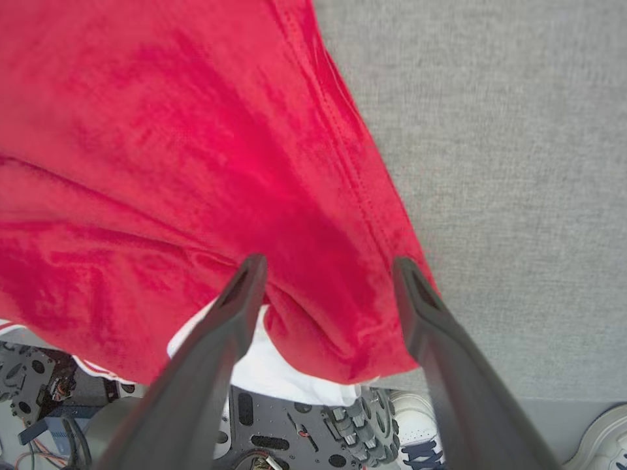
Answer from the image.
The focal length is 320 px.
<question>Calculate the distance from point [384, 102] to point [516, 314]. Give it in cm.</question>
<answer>They're about 13 centimetres apart.</answer>
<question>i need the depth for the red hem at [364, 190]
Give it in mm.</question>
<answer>Depth: 138 millimetres.</answer>
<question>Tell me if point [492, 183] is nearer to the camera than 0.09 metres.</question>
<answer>nope</answer>
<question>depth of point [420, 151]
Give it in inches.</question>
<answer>Depth: 6 inches.</answer>
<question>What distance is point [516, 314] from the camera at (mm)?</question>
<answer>Somewhere near 164 millimetres.</answer>
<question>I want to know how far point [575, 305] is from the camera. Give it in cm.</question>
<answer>Around 16 centimetres.</answer>
